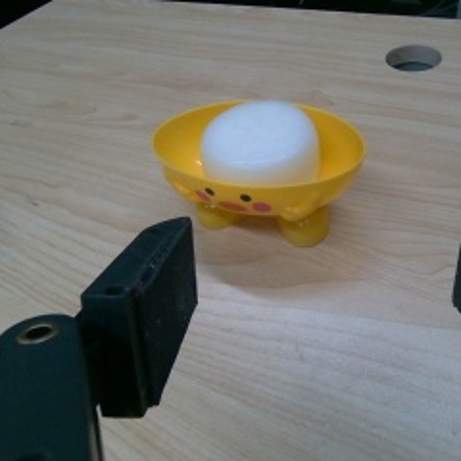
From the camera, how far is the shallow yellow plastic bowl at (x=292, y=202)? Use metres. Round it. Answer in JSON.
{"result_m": 0.21}
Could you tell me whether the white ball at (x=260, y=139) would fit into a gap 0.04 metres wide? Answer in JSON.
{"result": false}
